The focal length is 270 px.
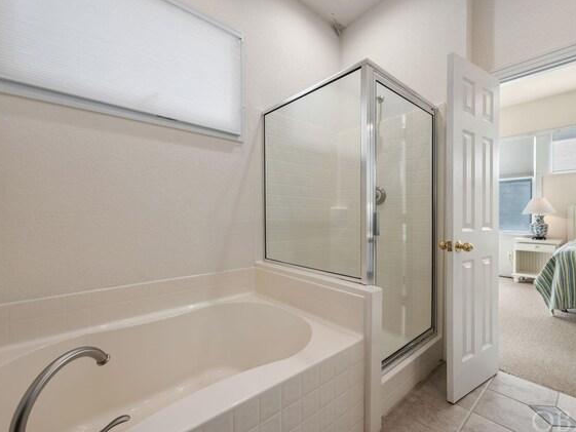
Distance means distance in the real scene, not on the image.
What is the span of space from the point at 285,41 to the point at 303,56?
0.21 m

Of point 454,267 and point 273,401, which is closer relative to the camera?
point 273,401

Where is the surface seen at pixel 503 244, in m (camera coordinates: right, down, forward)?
(3.62, 0.48, 4.50)

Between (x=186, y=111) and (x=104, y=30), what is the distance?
0.52m

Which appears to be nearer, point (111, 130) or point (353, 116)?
point (111, 130)

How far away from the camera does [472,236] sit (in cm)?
162

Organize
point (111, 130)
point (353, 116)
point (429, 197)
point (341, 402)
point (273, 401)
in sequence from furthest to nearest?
point (429, 197) → point (353, 116) → point (111, 130) → point (341, 402) → point (273, 401)

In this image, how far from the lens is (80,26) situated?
1.33 m

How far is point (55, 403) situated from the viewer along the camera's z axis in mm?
1162

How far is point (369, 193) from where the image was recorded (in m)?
1.43

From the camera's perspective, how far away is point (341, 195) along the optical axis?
210 cm

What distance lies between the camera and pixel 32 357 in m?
1.16

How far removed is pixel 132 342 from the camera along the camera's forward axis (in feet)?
4.64

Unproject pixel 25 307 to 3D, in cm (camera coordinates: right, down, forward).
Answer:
(-119, 41, 123)

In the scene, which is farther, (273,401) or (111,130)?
(111,130)

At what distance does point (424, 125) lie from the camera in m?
2.01

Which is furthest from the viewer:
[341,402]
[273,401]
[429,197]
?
[429,197]

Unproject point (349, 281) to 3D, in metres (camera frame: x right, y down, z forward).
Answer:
(0.33, 0.35, 1.45)

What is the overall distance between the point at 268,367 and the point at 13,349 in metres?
1.12

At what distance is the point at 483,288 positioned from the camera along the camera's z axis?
1698 mm

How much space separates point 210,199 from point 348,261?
972mm

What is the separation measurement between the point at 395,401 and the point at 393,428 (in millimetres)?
184

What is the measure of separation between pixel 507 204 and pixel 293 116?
15.1 feet
